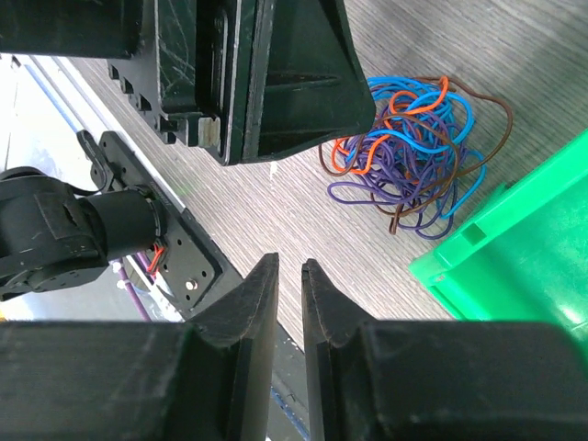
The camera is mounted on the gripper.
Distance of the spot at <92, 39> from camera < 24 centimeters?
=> yes
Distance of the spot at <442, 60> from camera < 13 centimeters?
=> no
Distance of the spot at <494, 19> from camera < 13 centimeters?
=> no
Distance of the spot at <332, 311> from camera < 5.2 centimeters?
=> no
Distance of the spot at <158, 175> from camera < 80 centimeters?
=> yes
